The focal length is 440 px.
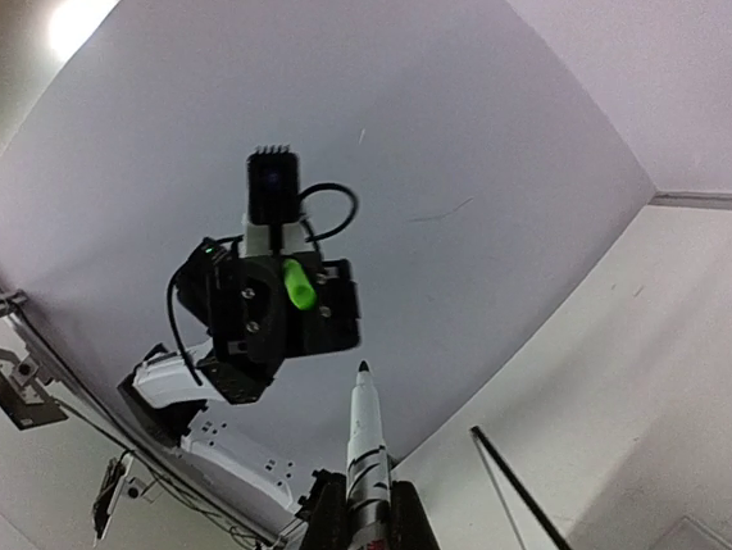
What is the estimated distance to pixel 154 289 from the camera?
0.708 metres

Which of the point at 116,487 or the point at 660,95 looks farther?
the point at 116,487

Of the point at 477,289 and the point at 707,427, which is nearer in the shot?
the point at 707,427

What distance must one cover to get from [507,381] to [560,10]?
0.625 m

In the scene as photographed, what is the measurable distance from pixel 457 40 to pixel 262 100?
34.8cm

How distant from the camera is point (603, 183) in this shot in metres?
0.735

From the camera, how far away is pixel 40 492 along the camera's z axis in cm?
112.7

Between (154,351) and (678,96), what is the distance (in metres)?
0.848

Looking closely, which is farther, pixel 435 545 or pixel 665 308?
pixel 665 308

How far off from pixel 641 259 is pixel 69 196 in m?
0.998

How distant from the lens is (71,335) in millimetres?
709

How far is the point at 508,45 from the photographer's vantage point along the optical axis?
2.247ft

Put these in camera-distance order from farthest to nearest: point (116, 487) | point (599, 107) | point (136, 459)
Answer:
point (136, 459)
point (599, 107)
point (116, 487)

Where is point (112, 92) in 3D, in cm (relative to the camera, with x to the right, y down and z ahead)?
(-44.7, -32.0, 64.4)

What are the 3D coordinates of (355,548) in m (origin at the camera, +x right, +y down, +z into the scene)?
(-0.002, 0.055, 0.077)

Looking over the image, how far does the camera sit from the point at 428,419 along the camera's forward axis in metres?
0.777

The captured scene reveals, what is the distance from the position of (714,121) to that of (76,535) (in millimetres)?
2058

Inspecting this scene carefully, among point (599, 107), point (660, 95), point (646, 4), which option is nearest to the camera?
point (646, 4)

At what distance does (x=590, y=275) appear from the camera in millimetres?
726

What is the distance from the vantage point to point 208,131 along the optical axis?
26.49 inches

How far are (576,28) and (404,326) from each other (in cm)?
58.5

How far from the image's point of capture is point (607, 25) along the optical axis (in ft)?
1.717

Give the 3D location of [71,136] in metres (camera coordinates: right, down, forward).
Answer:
(-0.533, -0.250, 0.650)
